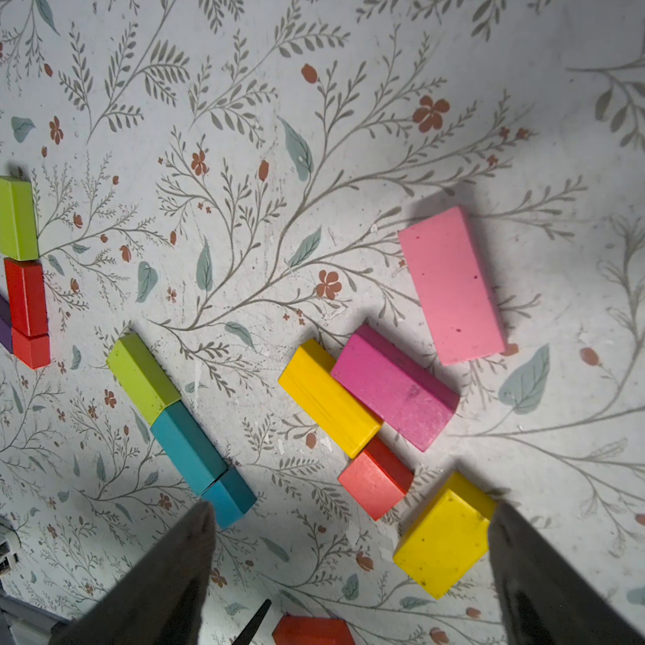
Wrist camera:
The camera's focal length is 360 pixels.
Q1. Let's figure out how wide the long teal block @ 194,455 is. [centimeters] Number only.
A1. 3.2

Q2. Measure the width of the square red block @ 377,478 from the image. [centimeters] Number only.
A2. 3.3

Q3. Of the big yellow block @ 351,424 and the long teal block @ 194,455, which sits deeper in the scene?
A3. long teal block

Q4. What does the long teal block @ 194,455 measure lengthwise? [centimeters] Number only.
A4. 5.9

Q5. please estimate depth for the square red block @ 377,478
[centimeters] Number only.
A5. 19.3

